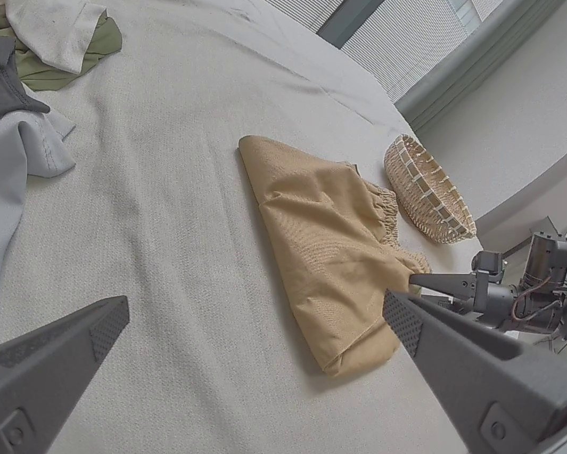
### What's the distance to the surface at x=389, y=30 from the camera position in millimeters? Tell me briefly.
The surface at x=389, y=30 sits about 1200 millimetres away.

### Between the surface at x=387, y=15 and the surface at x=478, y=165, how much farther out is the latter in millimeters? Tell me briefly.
Approximately 565 millimetres.

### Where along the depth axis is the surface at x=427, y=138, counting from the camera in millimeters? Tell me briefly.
The depth is 1883 millimetres.

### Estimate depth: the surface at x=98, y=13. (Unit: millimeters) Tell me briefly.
It's roughly 197 millimetres from the lens.

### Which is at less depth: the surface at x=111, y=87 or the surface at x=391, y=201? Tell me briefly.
It's the surface at x=111, y=87.

